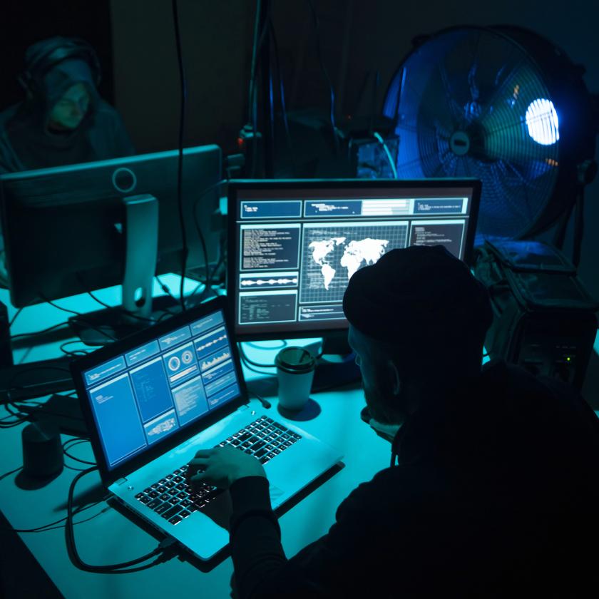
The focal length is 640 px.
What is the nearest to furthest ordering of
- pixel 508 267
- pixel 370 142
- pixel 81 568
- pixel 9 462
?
pixel 81 568
pixel 9 462
pixel 508 267
pixel 370 142

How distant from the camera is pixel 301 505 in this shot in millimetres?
1192

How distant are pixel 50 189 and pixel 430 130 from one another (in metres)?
1.09

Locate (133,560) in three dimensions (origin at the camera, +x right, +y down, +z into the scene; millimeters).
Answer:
(-269, 424, 1047)

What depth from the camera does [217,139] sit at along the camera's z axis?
404cm

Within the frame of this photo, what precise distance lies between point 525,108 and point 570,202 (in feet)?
0.89

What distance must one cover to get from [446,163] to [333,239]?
0.64 m

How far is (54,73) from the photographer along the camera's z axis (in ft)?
9.21

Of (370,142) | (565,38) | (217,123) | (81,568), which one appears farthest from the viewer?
(217,123)

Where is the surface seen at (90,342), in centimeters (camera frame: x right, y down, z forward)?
(-54, 11, 165)

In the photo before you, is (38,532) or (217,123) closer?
(38,532)

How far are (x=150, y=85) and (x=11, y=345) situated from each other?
2404 millimetres

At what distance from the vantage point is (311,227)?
144cm

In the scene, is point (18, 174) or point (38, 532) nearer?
point (38, 532)

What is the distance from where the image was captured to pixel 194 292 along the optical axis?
75.0 inches

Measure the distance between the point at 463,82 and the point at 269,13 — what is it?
0.60m

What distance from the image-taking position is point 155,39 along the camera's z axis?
11.6ft

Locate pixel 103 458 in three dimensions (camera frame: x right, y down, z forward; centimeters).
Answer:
(-35, 28, 115)

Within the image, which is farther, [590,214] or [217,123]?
[217,123]

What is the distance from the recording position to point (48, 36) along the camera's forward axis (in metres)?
3.36

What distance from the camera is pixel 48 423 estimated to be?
48.9 inches

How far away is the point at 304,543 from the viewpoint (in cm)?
110

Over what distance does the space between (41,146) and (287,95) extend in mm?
1608
